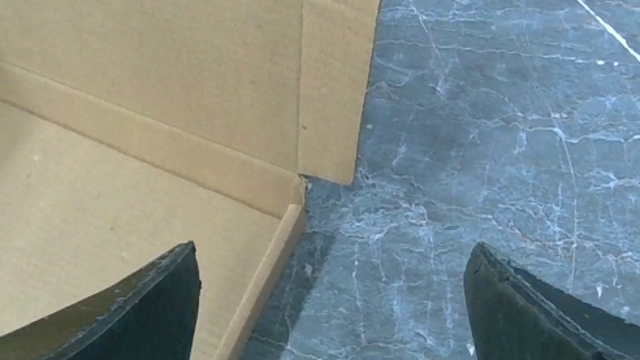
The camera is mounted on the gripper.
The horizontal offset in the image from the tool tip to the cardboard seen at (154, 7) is 0.063 metres to the left.
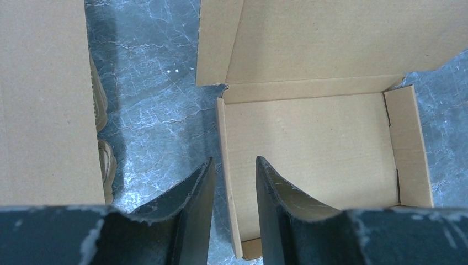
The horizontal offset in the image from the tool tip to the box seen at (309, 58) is 0.058 metres to the right.
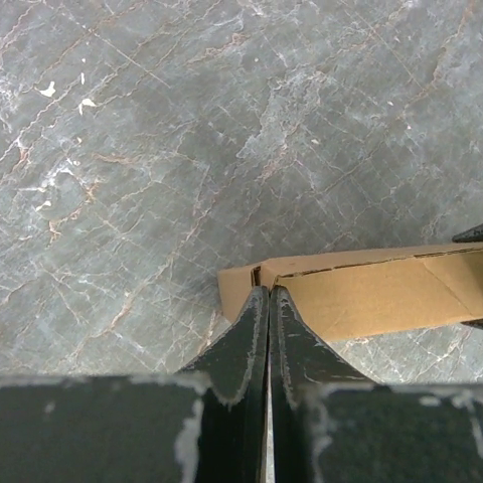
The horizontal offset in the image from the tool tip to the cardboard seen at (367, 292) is 0.037 metres to the right.
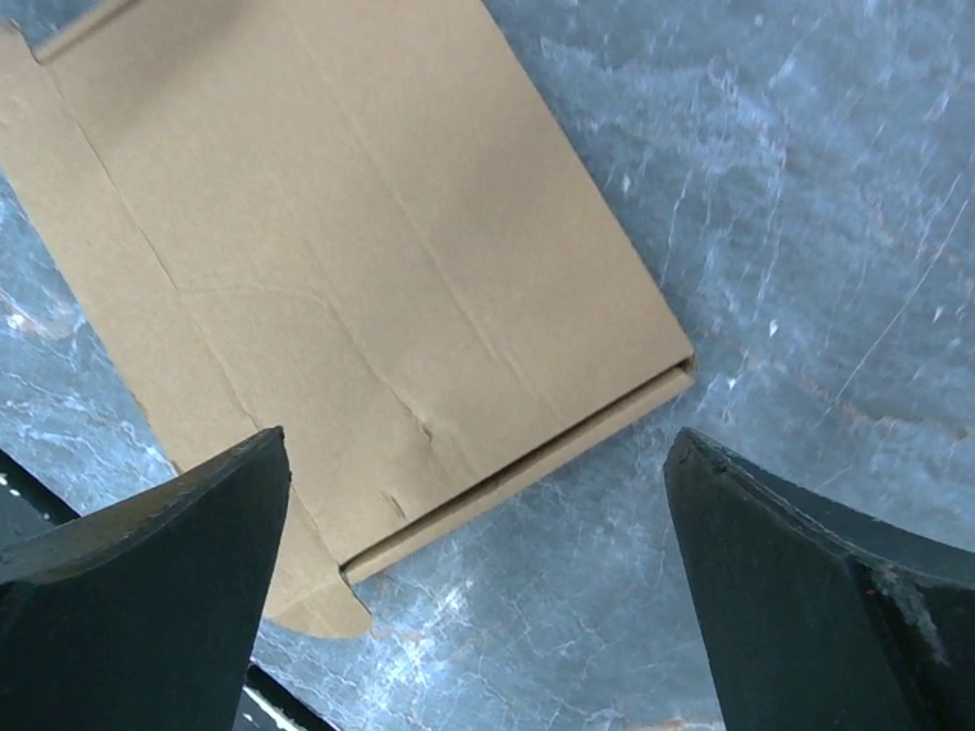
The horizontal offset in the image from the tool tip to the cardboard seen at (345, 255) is 0.042 metres to the left.
